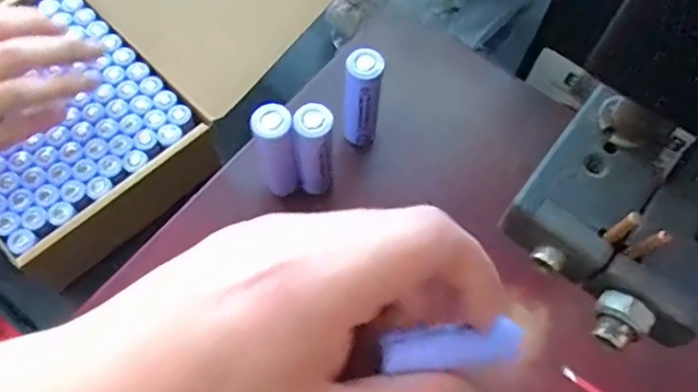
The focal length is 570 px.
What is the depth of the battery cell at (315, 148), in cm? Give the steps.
Endpoints: (313, 102), (313, 194)
True span: about 3.6 cm
Apparent span = 194 - 102 = 92 px
Distance = focal length * true span / apparent span = 570 * 3.6 / 92 = 22.3 cm
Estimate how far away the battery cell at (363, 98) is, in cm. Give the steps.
Endpoints: (366, 47), (360, 147)
True span: about 4.1 cm
Apparent span = sqrt((366 - 360)^2 + (147 - 47)^2) = 100 px
Distance = focal length * true span / apparent span = 570 * 4.1 / 100 = 23.4 cm
